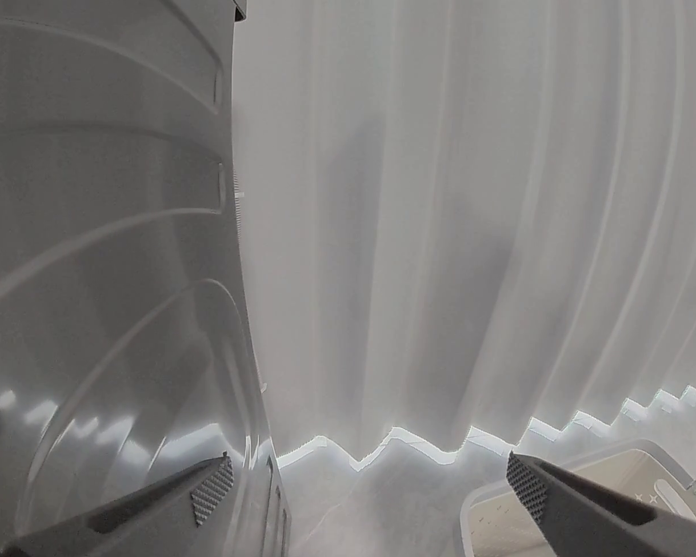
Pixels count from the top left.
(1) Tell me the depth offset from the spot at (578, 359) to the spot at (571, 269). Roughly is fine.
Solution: -12 centimeters
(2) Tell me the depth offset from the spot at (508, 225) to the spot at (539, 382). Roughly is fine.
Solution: 12 centimeters
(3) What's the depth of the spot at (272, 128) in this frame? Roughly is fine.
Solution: 42 centimeters
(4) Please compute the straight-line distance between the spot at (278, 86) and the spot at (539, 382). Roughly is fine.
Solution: 77 centimeters
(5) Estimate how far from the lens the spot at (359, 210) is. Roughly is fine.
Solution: 45 centimeters
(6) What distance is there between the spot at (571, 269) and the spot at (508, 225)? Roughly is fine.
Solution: 19 centimeters
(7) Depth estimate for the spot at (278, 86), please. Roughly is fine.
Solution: 40 centimeters
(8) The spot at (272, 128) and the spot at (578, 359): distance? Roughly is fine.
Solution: 84 centimeters
